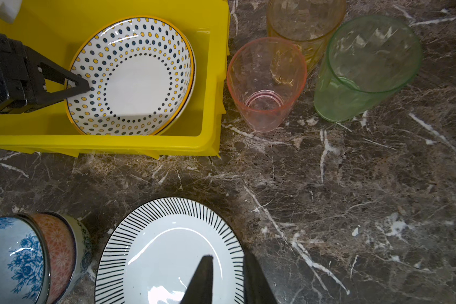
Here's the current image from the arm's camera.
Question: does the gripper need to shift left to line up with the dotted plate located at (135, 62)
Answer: Yes.

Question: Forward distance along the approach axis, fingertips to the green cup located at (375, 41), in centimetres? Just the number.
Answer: 17.0

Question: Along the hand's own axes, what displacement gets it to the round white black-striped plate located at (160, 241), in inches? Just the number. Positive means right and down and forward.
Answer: [-3.5, 4.6, 4.5]

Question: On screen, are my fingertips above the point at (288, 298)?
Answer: Yes.

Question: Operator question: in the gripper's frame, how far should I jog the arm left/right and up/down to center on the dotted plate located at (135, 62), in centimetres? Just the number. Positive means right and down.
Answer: [-15.2, -8.8]

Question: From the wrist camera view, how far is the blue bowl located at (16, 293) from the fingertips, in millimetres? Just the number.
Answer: 324

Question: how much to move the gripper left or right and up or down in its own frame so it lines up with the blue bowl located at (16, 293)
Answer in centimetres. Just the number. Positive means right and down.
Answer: [-27.0, 16.0]

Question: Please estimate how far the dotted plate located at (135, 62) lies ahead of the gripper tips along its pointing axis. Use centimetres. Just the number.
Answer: 28.3

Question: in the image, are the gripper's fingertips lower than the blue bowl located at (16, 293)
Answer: No.

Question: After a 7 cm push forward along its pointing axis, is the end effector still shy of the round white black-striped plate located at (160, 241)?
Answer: Yes.

